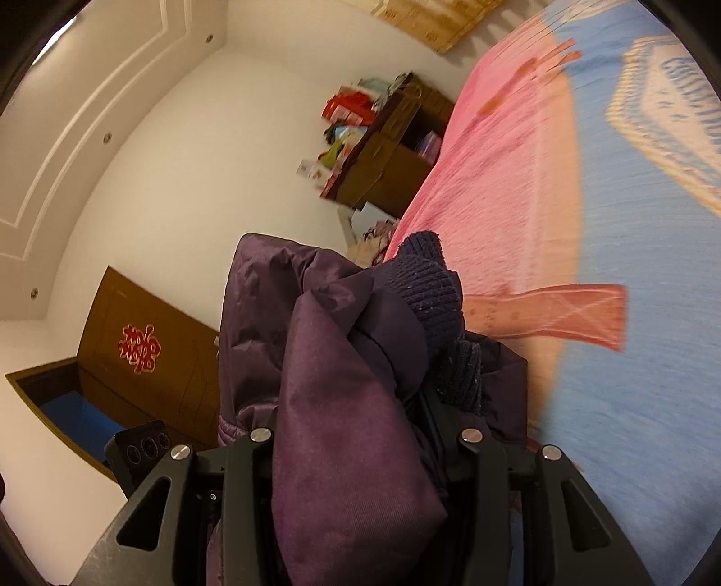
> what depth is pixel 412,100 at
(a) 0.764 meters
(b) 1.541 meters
b
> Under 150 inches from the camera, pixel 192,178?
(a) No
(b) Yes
b
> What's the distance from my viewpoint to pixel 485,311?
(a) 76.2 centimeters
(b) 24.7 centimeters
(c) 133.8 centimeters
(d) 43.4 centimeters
b
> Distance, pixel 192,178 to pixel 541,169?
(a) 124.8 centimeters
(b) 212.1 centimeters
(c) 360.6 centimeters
b
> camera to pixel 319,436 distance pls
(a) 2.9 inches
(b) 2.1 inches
a
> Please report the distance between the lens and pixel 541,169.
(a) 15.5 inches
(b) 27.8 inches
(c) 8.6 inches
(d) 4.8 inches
c
